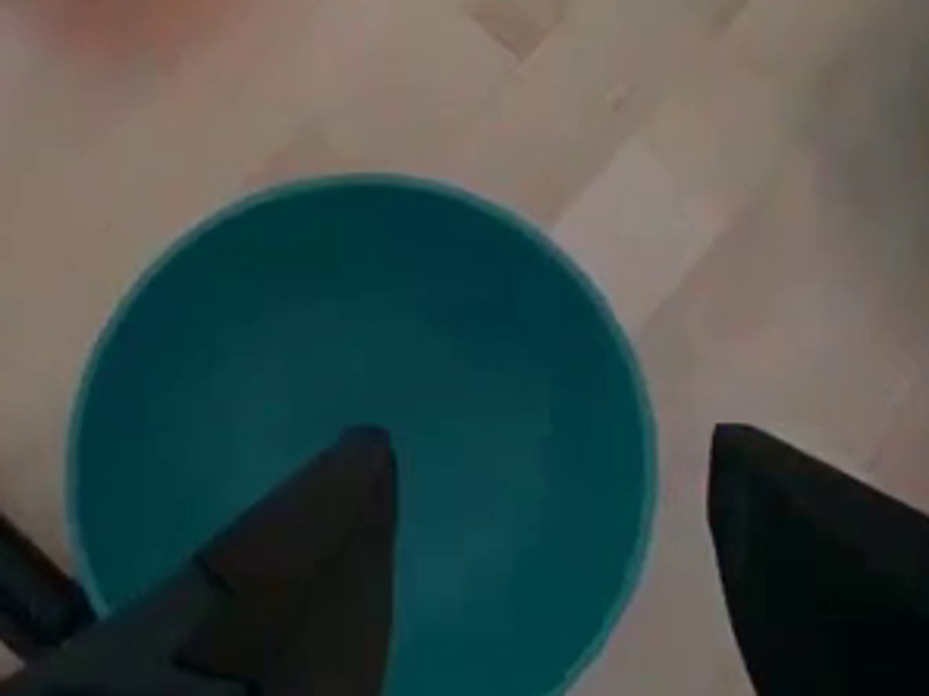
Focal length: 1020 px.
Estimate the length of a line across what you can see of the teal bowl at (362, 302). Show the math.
Actual size ≈ 14.7 cm
Edges: (124, 303), (627, 600)
Size in the image = √((627 − 124)² + (600 − 303)²) = 584 px
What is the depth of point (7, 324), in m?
0.334
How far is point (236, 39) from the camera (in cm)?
34.2
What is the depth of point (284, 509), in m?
0.083
